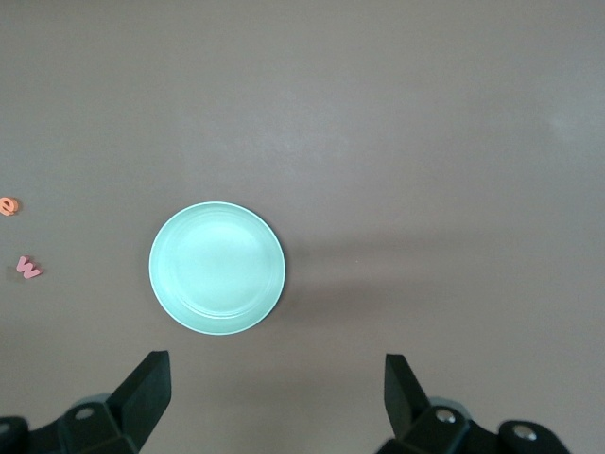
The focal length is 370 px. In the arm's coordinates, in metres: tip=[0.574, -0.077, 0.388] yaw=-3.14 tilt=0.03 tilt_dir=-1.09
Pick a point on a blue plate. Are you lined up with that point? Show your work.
Blue plate: pixel (217, 264)
Going straight down, the gripper lands at: (299, 245)
Error right in the picture: about -0.122 m
Error up in the picture: about -0.026 m
Picture right, in the arm's axes = (cos(yaw), sin(yaw)) = (cos(-3.14), sin(-3.14)) = (-1.000, -0.002)
Picture up, in the arm's axes = (-sin(yaw), cos(yaw)) = (0.002, -1.000)
Move = error right * picture right + error up * picture up = -0.122 * (-1.000, -0.002) + (-0.026) * (0.002, -1.000) = (0.122, 0.026) m
Target = tip + move = (0.574, -0.077) + (0.122, 0.026) = (0.696, -0.051) m
Distance to move = sqrt(0.122^2 + 0.026^2) = 0.125 m
Lined up (within 0.02 m)? 0.125 >= 0.02, so no
